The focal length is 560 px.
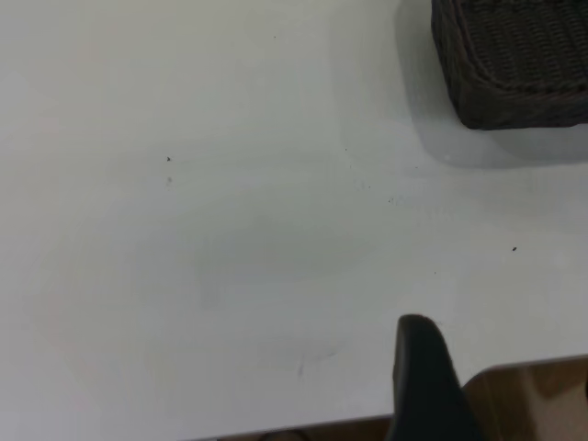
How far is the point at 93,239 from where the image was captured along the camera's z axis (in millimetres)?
458

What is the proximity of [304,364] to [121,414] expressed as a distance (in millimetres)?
134

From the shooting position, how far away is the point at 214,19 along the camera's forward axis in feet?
1.83

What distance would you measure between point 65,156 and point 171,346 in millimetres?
197

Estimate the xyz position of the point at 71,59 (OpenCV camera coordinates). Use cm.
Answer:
(-21.6, -15.9, 53.6)

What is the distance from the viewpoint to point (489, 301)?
1.438 feet

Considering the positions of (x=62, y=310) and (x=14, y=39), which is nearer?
(x=62, y=310)

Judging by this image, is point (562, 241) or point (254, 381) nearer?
point (254, 381)

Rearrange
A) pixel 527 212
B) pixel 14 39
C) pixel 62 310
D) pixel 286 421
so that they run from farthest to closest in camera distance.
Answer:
pixel 14 39
pixel 527 212
pixel 62 310
pixel 286 421

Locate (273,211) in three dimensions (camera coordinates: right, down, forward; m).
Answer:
(-0.023, -0.013, 0.470)

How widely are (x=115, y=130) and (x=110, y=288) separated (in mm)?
149

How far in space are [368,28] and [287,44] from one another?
0.08 metres

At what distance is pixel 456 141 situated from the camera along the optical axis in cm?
50.0

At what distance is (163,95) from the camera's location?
0.52m

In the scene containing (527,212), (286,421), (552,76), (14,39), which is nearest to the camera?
(286,421)

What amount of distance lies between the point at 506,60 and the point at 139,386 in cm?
42.3

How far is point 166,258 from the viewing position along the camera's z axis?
0.45 metres

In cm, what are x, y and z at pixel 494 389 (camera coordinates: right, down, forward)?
(14.2, 11.8, 41.4)

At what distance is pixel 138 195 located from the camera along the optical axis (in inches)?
18.73

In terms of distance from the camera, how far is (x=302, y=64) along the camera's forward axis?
536 mm

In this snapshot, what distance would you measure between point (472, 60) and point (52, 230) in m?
0.35

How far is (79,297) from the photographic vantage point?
0.44m

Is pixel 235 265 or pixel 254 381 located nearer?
pixel 254 381
